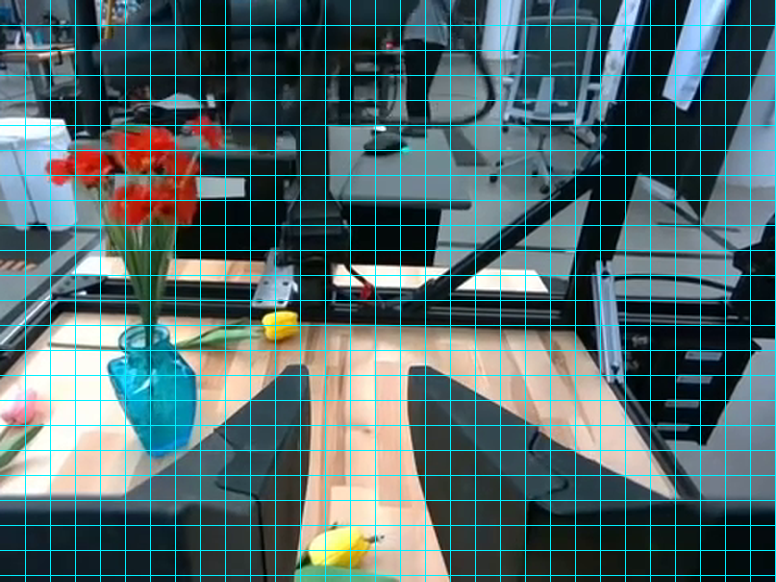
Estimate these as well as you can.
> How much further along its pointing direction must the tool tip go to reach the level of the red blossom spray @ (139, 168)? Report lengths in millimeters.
359mm.
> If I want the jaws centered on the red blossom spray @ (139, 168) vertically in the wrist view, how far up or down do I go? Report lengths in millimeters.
5mm up.
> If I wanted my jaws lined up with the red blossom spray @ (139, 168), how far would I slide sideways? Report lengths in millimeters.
160mm to the left.
